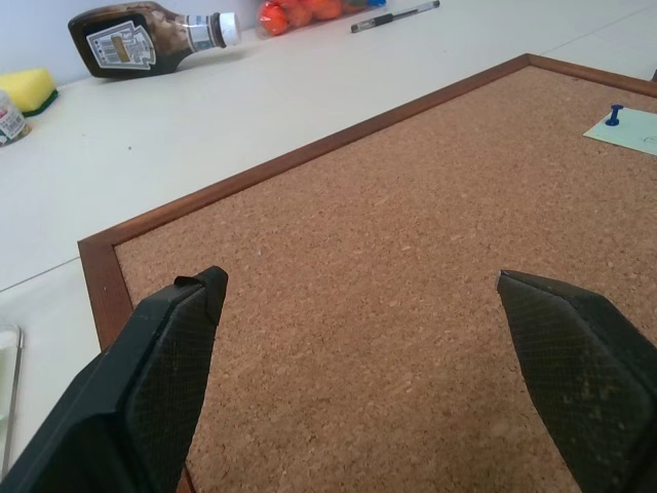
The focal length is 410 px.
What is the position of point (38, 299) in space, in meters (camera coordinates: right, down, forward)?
(-0.159, 0.028, 0.220)

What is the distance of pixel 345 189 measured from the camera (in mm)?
252

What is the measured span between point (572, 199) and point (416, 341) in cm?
12.6

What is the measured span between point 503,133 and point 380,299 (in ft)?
0.55

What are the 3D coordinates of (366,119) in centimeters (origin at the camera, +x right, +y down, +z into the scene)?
(3.1, -10.0, 31.5)

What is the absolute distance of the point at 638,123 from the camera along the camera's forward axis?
26.2 centimetres

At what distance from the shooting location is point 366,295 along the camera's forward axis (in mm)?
186

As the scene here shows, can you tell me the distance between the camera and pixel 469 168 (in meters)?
0.25

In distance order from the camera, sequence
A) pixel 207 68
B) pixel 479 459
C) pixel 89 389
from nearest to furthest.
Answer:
pixel 89 389, pixel 479 459, pixel 207 68

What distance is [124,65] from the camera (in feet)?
1.68

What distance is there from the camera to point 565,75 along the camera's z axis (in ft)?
1.08

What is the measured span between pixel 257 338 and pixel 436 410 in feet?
0.26

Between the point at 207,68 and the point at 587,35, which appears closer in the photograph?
the point at 587,35

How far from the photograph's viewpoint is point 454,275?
0.614ft

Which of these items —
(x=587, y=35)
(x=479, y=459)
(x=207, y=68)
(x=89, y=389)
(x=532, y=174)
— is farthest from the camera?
(x=207, y=68)

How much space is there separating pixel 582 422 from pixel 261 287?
0.500ft

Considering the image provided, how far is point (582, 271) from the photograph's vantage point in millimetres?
179

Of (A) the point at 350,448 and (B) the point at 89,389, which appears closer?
(B) the point at 89,389

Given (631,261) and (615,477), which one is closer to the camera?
(615,477)

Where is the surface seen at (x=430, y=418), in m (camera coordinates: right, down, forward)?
(0.036, 0.060, 0.141)

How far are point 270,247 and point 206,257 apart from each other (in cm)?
3.6

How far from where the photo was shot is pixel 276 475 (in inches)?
5.28

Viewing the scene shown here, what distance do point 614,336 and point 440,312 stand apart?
0.11 metres
